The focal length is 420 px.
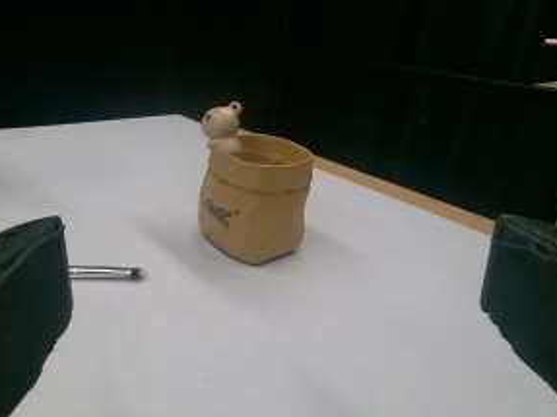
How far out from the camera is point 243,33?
1279 millimetres

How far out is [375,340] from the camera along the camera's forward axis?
0.250 metres

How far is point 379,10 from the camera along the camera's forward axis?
4.648ft

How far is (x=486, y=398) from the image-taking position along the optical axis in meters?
0.222

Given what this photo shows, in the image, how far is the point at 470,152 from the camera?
1769 millimetres

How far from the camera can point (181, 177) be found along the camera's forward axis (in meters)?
0.447

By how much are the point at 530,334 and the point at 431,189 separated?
6.033 feet

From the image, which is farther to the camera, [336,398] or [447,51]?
[447,51]

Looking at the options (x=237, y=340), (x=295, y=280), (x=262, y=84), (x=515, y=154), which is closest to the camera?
(x=237, y=340)

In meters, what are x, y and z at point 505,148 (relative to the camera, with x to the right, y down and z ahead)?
(0.873, -0.234, 1.717)

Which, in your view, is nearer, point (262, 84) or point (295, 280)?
point (295, 280)

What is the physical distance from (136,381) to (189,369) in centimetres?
2.6

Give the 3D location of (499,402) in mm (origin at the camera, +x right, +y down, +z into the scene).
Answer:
(109, 96, 221)

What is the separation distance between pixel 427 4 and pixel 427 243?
1.418 meters

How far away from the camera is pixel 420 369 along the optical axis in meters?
0.234

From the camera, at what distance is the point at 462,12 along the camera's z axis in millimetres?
1598

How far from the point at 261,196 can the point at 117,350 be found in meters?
0.130

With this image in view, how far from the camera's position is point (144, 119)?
0.653 m

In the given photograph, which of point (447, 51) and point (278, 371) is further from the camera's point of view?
point (447, 51)

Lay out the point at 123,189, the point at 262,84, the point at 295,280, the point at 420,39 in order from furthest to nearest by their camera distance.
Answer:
the point at 420,39, the point at 262,84, the point at 123,189, the point at 295,280

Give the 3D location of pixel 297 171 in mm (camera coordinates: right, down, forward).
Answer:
(12, -25, 284)

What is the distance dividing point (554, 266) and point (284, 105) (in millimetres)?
1556

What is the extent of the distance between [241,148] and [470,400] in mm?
216
